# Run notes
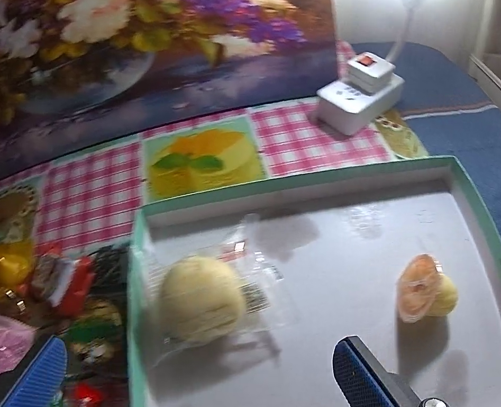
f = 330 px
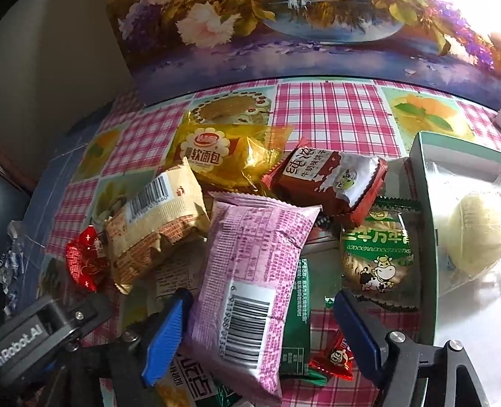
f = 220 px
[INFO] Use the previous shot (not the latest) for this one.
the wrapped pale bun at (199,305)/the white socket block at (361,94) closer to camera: wrapped pale bun
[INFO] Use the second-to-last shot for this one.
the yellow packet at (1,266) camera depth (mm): 217
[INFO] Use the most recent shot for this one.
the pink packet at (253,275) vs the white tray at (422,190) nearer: pink packet
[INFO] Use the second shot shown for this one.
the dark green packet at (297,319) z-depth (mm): 105
